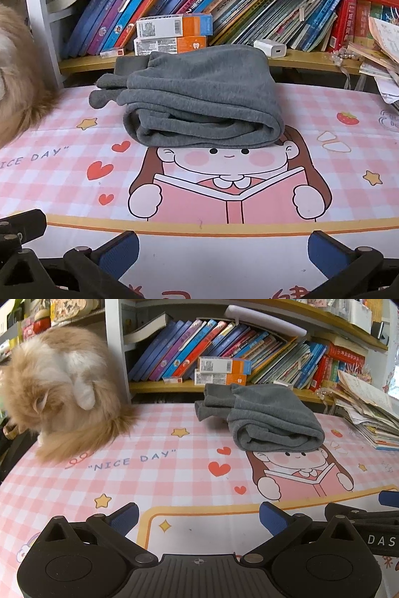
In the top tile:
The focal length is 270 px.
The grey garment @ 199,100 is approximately 7.1 inches in width.
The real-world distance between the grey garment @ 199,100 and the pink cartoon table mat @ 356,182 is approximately 7.8 inches.
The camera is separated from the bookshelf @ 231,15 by 18.5 inches.
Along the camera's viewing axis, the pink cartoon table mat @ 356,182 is 10.7 inches out.
